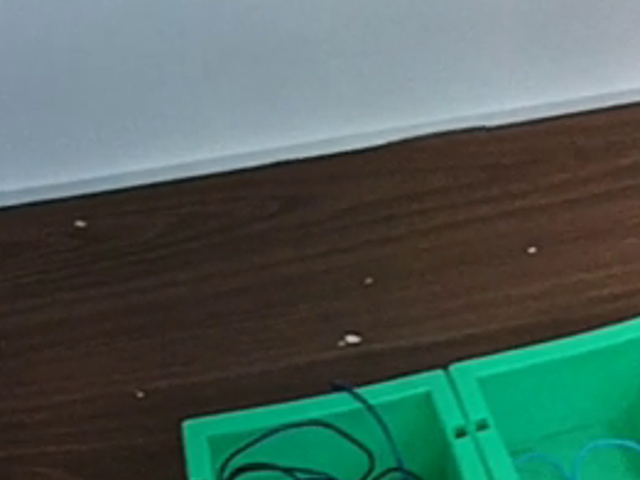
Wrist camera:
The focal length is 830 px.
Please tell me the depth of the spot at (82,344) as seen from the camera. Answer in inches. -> approx. 19.2 in
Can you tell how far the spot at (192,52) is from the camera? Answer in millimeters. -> approx. 571 mm
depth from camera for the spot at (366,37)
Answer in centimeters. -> approx. 59.3 cm
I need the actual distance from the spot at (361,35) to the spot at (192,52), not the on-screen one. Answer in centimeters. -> approx. 12.5 cm
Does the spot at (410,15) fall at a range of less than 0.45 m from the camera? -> no
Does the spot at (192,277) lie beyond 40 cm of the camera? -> yes
